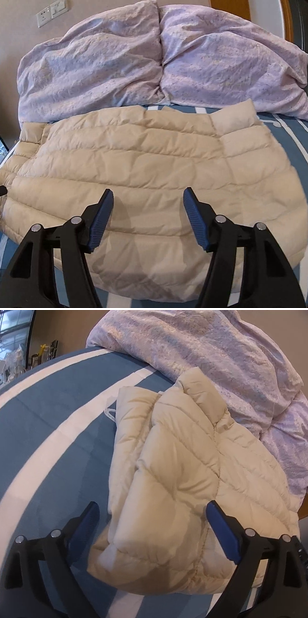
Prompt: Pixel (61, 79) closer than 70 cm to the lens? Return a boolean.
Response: True

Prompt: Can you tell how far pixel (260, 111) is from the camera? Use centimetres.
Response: Approximately 34.0 cm

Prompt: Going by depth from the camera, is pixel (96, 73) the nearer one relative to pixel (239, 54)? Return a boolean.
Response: False

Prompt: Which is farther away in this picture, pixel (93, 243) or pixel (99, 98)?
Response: Pixel (99, 98)

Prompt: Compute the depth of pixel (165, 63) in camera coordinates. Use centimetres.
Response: Approximately 36.7 cm

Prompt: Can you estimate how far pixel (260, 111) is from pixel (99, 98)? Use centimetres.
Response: Approximately 47.6 cm

